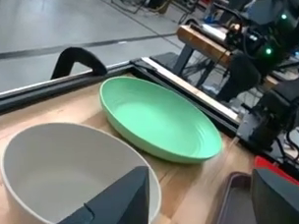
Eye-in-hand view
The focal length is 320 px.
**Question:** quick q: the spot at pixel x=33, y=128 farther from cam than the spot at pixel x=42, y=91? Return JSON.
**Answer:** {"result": false}

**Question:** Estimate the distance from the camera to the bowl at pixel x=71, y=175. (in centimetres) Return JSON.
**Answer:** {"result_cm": 40.8}

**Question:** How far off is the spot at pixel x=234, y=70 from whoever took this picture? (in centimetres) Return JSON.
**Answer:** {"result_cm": 55.3}

